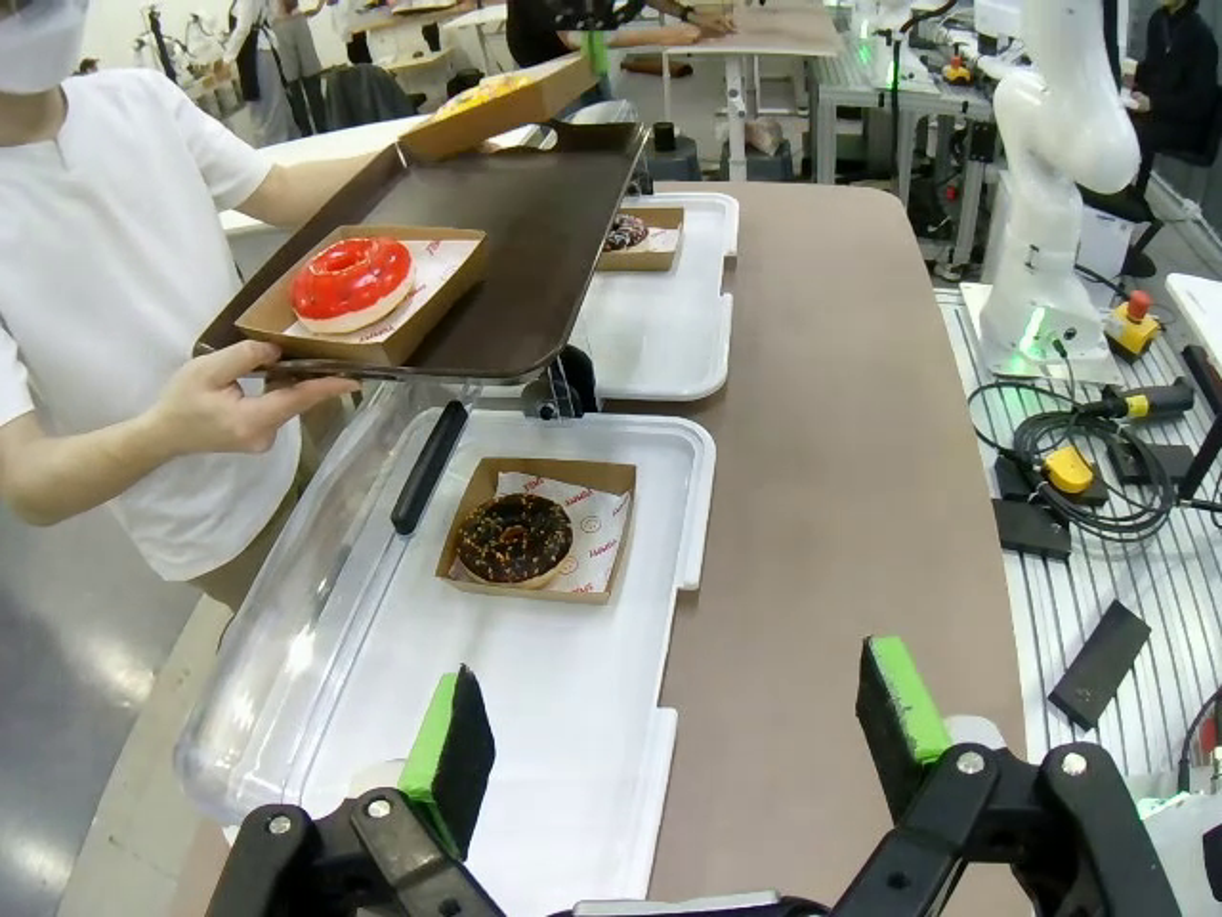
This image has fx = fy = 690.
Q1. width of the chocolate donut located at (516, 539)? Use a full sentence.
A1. The true width of the chocolate donut located at (516, 539) is 3.5in.

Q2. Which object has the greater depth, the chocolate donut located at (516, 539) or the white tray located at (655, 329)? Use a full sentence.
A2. Looking at the chocolate donut located at (516, 539) and the white tray located at (655, 329), the one further back is the white tray.

